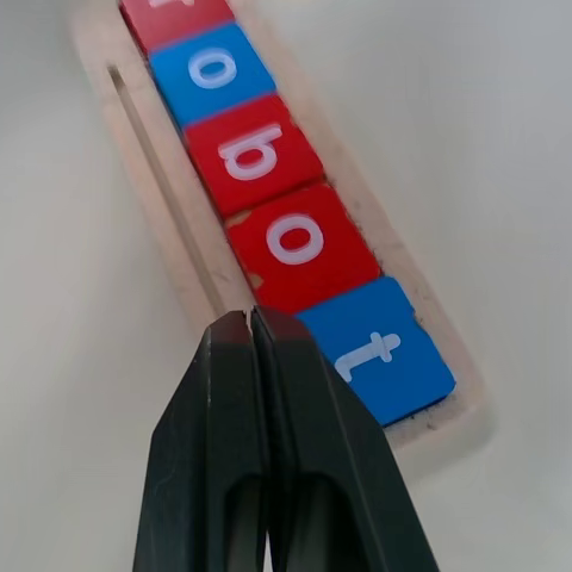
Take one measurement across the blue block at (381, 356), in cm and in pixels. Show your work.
Real size: about 3.0 cm
Edges: (344, 293), (414, 411)
Apparent size = sqrt((414 - 344)^2 + (411 - 293)^2) = 137 px
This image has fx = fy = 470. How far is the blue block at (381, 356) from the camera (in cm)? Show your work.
Distance from the camera = focal length * real size / apparent size = 470 * 3.0 / 137 = 10.3 cm
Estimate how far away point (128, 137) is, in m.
0.136
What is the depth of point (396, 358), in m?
0.103
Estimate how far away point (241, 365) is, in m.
0.071
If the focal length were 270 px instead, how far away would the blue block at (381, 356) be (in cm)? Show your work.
Distance from the camera = focal length * real size / apparent size = 270 * 3.0 / 137 = 5.9 cm
